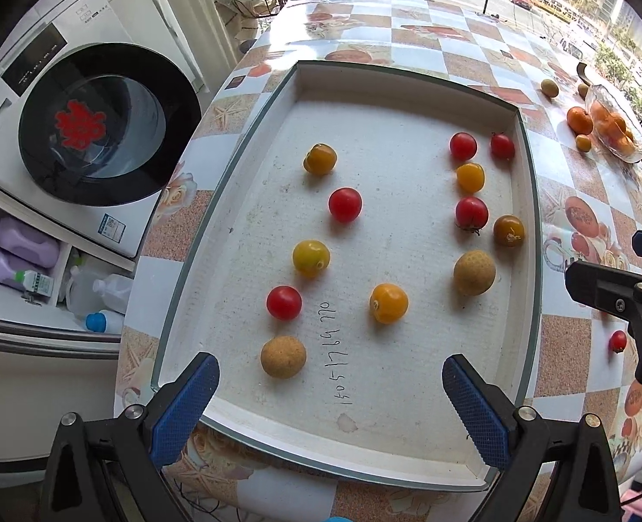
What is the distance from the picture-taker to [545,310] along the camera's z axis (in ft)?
0.48

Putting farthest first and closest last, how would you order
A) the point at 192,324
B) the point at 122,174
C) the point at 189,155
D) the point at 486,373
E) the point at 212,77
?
the point at 212,77, the point at 122,174, the point at 189,155, the point at 192,324, the point at 486,373

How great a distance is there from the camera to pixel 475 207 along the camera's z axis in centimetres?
14.9

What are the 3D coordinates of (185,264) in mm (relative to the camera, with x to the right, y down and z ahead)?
(-83, 1, 150)

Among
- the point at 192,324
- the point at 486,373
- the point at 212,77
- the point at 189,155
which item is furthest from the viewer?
the point at 212,77

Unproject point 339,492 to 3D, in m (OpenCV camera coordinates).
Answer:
(0.010, 0.144, 0.123)

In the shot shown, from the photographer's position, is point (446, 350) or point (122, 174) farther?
point (122, 174)

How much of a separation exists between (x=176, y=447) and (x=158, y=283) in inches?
6.23

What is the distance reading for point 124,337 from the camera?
177mm

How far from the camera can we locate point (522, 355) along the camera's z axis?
0.12 m

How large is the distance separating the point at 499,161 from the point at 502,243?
0.278 feet

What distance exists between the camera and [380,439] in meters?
0.13

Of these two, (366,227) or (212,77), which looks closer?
(366,227)

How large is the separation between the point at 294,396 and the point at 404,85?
10.24 inches

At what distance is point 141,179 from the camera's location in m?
0.59

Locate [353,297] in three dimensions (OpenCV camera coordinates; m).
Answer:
(0.019, 0.022, 0.161)

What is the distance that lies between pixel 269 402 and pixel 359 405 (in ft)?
0.18

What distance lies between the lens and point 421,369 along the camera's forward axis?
0.14 metres

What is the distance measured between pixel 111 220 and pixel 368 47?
2.772 feet

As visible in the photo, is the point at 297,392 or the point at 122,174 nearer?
the point at 297,392

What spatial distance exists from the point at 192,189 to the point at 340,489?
0.26 m

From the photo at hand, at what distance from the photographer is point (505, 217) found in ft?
0.49

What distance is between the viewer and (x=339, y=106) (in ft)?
0.71
